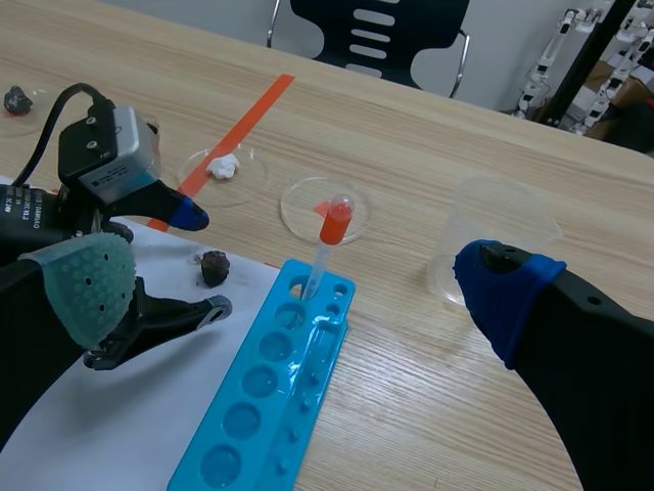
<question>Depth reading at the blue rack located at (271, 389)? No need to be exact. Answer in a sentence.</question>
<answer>It's roughly 22 centimeters from the lens.</answer>
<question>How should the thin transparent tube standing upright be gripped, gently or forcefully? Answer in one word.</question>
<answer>Gently</answer>
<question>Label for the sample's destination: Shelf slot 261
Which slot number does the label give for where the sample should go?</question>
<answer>Shelf slot 261</answer>
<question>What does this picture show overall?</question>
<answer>Robot grippers are over a wooden table with a blue rack, a tube, clear dishes and a few small lumps of material.</answer>
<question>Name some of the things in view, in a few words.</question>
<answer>Grippers, rack, tube, dishes, paper, chair</answer>
